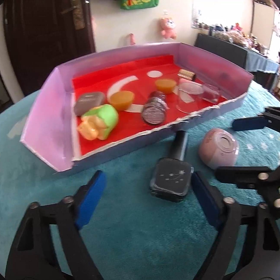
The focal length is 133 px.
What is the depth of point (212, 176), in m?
0.123
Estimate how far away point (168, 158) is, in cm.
12.1
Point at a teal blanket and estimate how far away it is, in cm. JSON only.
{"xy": [127, 237], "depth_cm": 8.8}
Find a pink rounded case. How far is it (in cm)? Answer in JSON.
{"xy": [218, 149], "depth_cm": 11.7}
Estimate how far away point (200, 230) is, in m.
0.089
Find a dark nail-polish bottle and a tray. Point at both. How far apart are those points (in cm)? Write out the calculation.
Dark nail-polish bottle: at (171, 182), depth ~ 10.4 cm
Tray: at (47, 120), depth ~ 12.8 cm
Offset in the image plane ~ 15.3 cm
Depth offset = 12.8 - 10.4 = 2.4 cm
Straight-line distance = sqrt(offset in the image plane**2 + depth offset**2) = sqrt(15.3**2 + 2.4**2) = 15.5 cm
